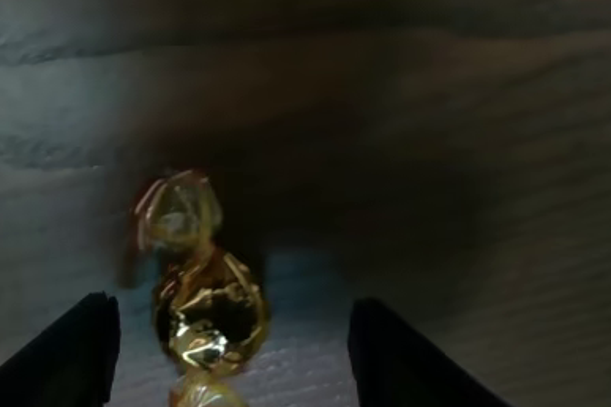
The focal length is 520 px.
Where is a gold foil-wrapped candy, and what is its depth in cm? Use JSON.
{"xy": [199, 344], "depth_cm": 7.6}
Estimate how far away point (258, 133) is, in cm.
9.8
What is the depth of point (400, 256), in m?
0.106
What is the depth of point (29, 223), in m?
0.101
